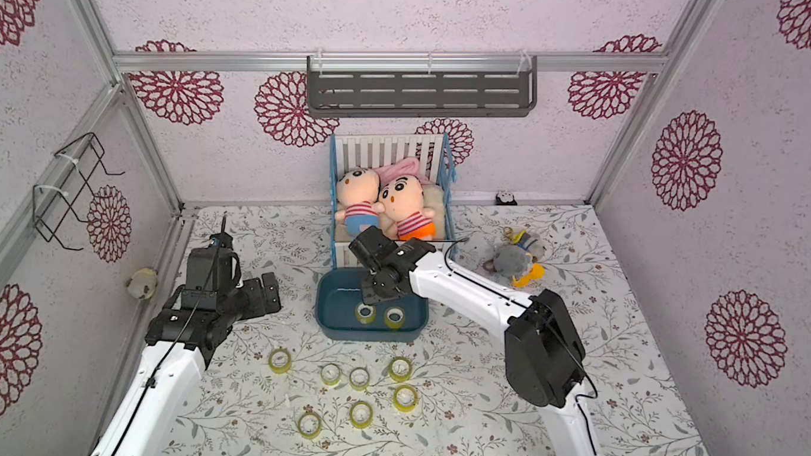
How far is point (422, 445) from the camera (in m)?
0.836
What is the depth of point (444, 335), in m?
0.984
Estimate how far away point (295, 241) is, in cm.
116.5
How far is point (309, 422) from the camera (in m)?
0.862
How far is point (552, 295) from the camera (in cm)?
56.8
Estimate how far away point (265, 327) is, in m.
0.997
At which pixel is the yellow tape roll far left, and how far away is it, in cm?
(280, 360), 94.5 cm
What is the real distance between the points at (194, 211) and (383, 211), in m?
0.567
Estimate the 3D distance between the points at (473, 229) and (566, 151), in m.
0.315
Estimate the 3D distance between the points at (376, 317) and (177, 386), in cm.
55.8
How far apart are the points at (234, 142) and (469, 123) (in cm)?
60.2
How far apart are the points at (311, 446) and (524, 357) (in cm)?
48.5
